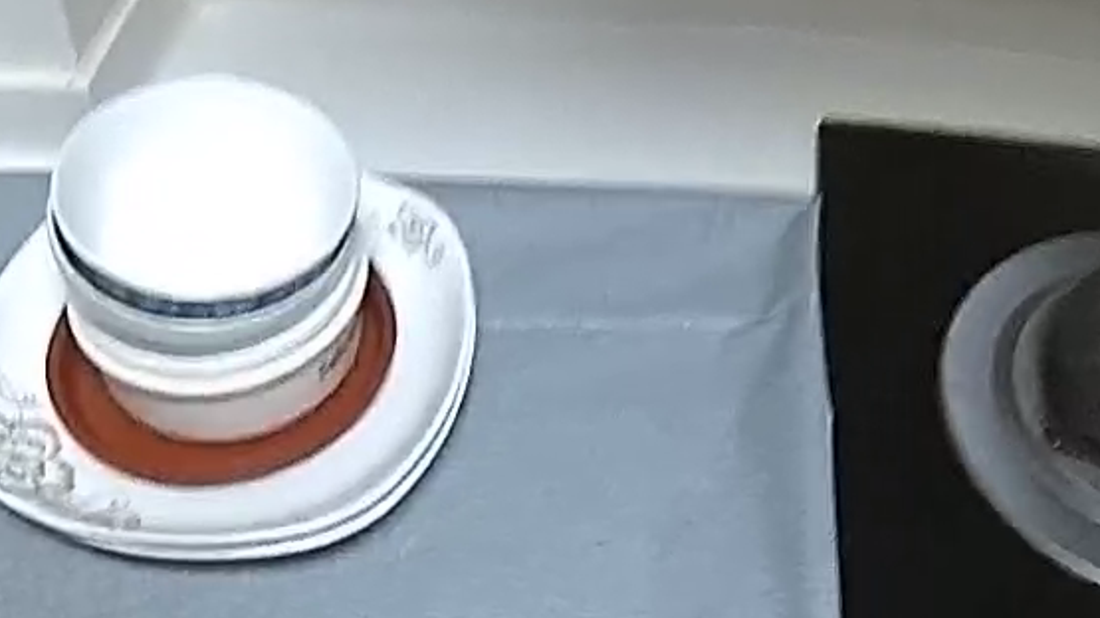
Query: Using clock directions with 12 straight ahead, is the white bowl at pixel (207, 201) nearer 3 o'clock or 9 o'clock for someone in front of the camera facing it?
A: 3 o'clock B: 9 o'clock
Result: A
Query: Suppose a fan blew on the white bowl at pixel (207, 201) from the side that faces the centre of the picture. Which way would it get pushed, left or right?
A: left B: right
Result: A
